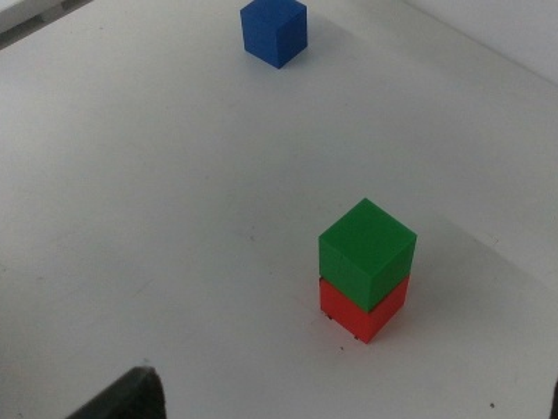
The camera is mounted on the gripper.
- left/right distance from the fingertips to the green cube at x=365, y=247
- 0.021m right
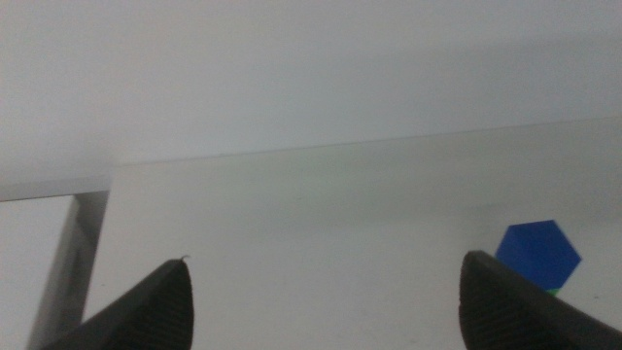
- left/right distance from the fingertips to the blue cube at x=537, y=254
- 0.213m right
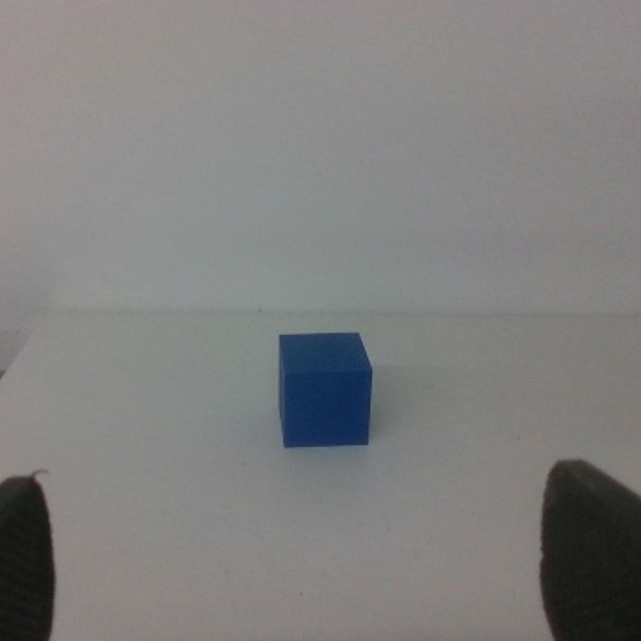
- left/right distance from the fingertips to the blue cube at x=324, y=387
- 0.027m right
